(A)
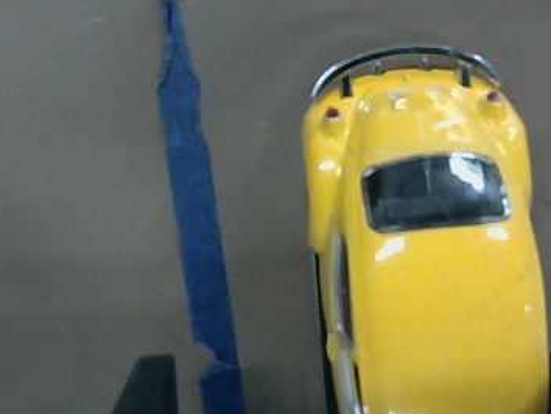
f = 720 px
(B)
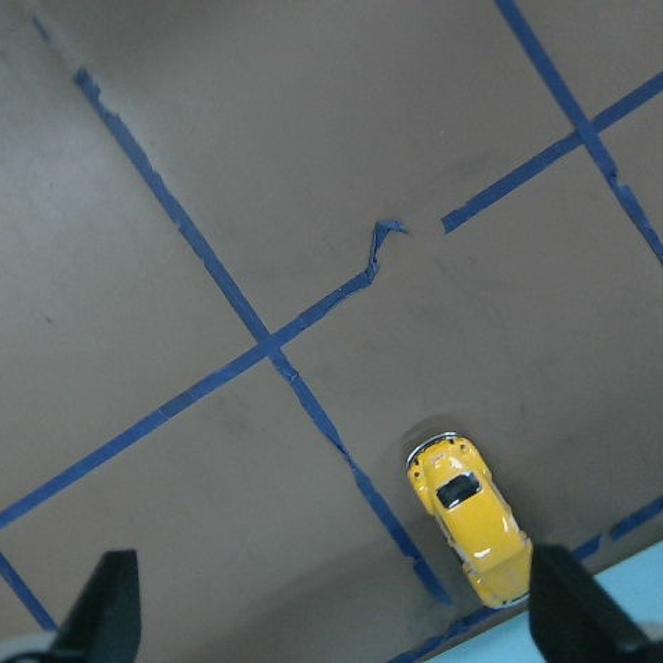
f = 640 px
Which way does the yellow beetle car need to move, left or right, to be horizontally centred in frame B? Left
